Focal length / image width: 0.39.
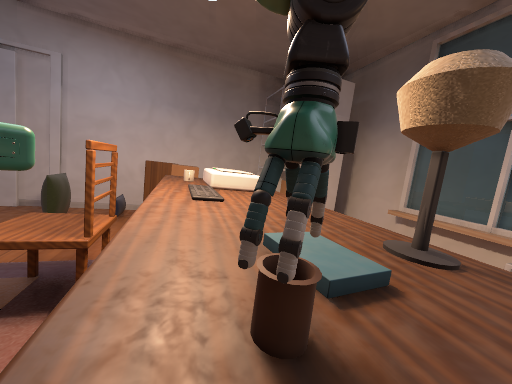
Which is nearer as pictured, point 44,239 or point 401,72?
point 44,239

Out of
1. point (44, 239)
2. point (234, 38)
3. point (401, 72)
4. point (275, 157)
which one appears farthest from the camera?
point (234, 38)

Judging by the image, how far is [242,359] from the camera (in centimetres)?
21.5

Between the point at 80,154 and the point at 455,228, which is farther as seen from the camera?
the point at 80,154

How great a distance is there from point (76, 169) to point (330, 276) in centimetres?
405.0

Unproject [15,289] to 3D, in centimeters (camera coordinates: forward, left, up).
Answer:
(131.1, 149.8, -60.7)

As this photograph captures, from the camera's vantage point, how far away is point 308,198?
0.583 feet

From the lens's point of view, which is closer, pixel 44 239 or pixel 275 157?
pixel 275 157

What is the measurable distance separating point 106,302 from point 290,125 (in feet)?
1.025

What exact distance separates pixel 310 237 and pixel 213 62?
3.948 m

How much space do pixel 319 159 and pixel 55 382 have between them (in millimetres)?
293

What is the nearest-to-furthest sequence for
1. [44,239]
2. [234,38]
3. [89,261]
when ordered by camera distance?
[44,239] → [89,261] → [234,38]

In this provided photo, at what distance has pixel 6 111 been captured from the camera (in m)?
2.765

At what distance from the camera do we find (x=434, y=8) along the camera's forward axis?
81.18 inches

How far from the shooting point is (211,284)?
13.35 inches

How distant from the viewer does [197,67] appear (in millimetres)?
3536

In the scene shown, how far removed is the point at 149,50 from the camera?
3.274 metres

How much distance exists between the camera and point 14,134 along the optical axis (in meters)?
0.351

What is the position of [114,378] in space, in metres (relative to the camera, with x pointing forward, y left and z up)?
(0.182, 0.122, -0.161)

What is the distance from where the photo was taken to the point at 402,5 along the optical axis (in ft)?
6.800

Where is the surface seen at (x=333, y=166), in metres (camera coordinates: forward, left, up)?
(2.893, -1.065, 0.350)

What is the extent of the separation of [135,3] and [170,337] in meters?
3.567

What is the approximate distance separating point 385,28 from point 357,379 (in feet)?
10.873
